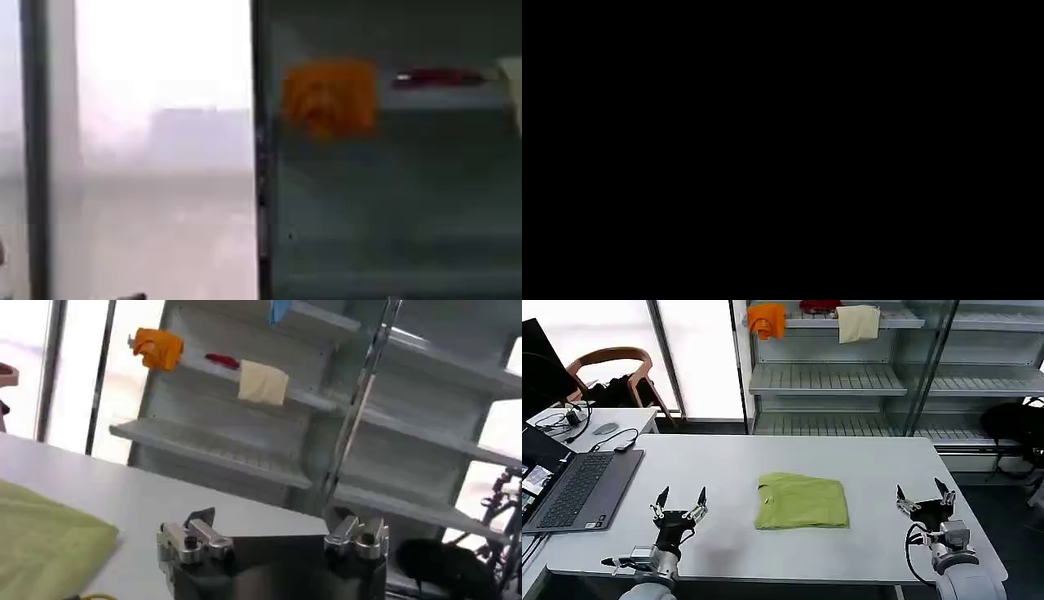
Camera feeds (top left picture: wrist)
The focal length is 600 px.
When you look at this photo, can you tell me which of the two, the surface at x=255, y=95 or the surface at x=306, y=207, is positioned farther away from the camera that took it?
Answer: the surface at x=306, y=207
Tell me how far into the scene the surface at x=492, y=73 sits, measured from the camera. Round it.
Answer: 159 cm
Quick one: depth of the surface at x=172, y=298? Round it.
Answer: 180 cm
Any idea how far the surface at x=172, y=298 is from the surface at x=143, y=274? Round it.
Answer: 12 cm
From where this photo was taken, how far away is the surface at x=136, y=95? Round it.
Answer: 180 cm
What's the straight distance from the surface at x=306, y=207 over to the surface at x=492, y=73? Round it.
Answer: 60 cm
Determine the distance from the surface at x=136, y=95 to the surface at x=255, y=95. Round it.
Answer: 80 cm
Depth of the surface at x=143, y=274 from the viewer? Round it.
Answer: 180 cm
